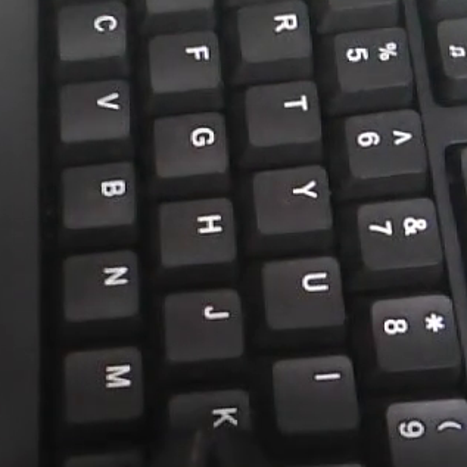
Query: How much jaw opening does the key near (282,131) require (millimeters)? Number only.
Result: 16
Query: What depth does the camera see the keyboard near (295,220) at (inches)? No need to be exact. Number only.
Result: 5
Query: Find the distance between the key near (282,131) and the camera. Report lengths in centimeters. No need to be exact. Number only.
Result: 14
